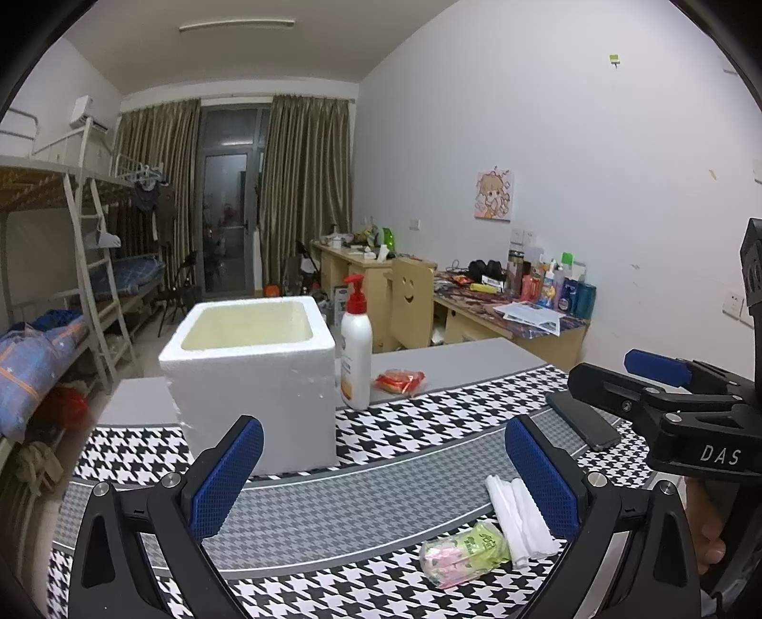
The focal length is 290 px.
After turning this image 90 degrees to the right, is the dark phone in the top or bottom half?
bottom
Numbering them 1 and 2 from the right in this photo, which gets number 1, the dark phone or the red-orange packet located at (400, 381)?
the dark phone
From the middle of the image, which direction, right or left, should a sideways sweep go so that it meets the folded white tissue on its way to the border?
right
Quick one: tapping the white pump bottle located at (356, 353) to move it nearer the folded white tissue. left or right side, as seen in the image?
left
Is it false that the folded white tissue is closer to the camera than the red-orange packet located at (400, 381)?
no
If they were matching objects, which would take up more pixels in this wrist-camera shot, the dark phone or the folded white tissue?
the folded white tissue
